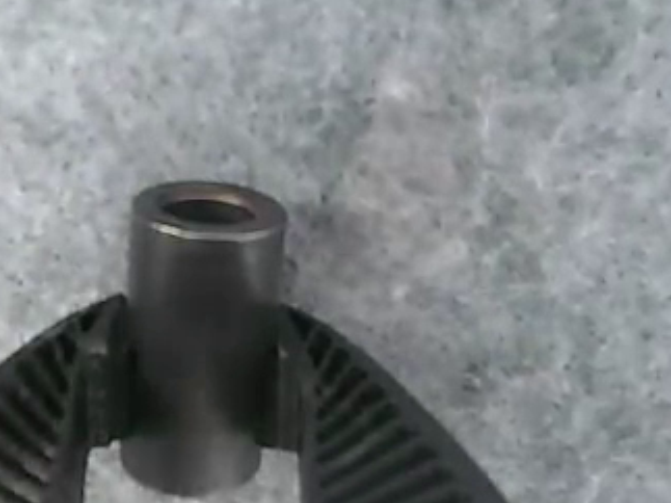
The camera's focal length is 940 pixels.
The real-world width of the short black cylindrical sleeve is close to 18 millimetres.
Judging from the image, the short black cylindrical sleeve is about 39 millimetres long.
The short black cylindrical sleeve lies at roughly 109 millimetres from the camera.
